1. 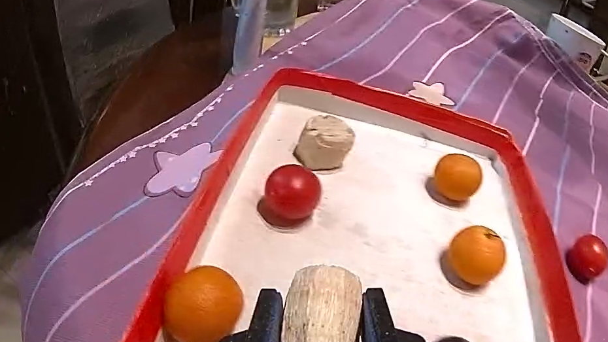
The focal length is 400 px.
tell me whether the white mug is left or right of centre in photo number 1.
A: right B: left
A
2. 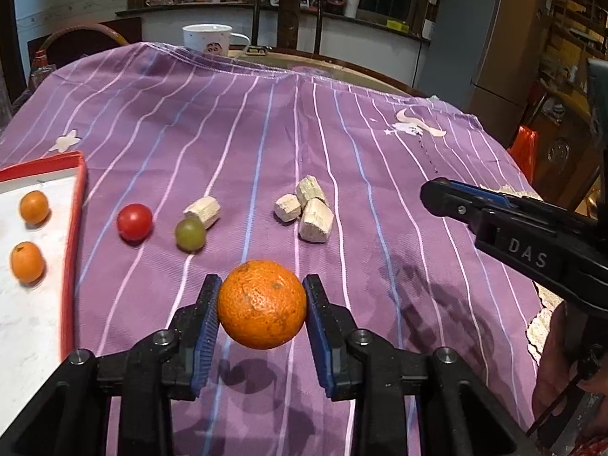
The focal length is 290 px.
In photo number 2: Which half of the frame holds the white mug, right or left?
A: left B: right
A
